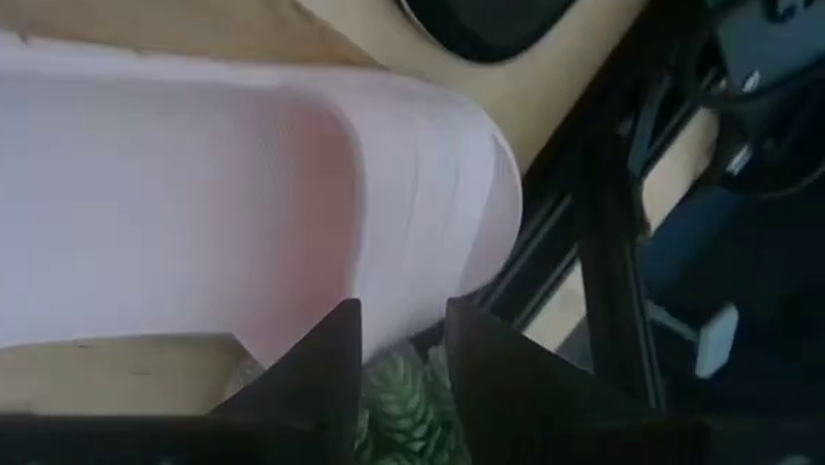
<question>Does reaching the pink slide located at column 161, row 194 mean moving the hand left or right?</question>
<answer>Left</answer>
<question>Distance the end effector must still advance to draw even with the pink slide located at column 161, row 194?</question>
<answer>Roughly 1.8 inches</answer>
